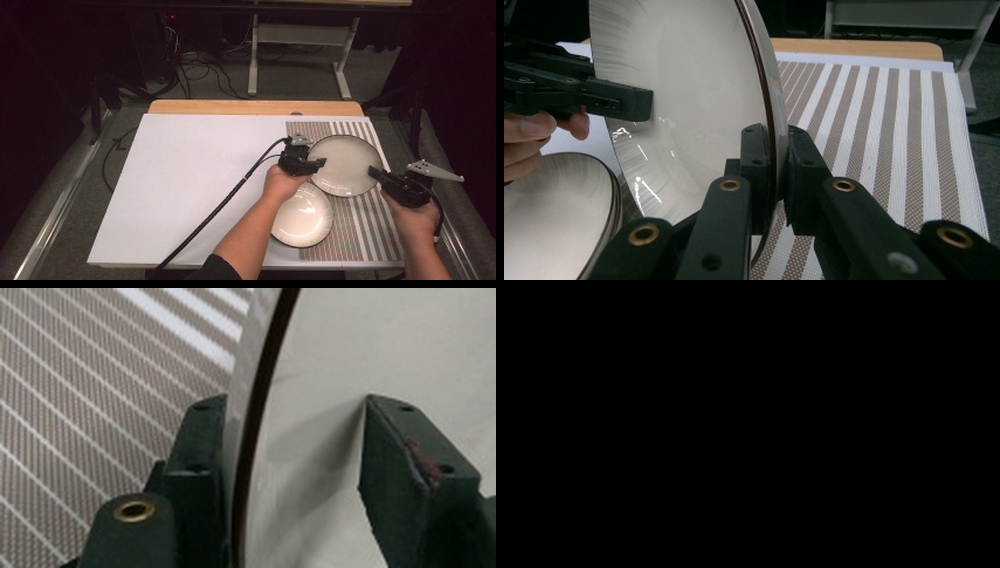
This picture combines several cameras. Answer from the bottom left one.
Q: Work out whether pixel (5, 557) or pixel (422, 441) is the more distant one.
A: pixel (5, 557)
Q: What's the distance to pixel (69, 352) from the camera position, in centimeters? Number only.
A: 21.3
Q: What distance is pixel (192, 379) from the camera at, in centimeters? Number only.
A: 22.2
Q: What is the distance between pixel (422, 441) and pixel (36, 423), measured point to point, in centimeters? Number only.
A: 15.3
